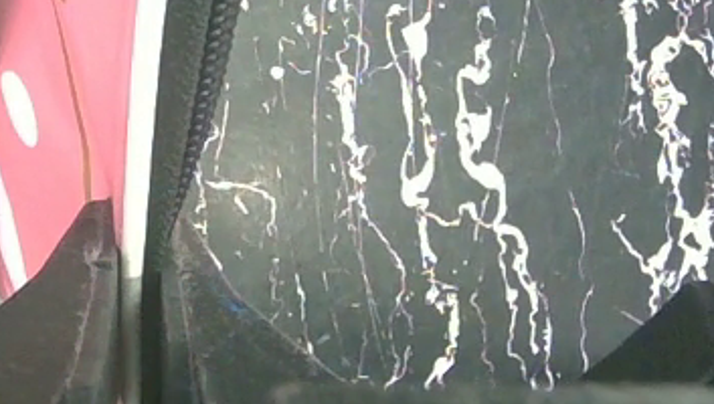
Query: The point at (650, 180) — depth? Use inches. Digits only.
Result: 22
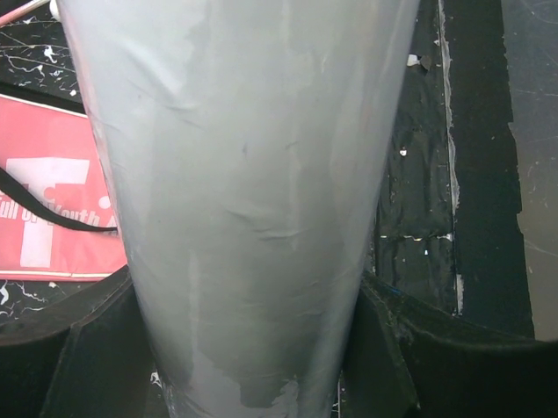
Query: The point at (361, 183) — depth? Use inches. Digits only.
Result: 3
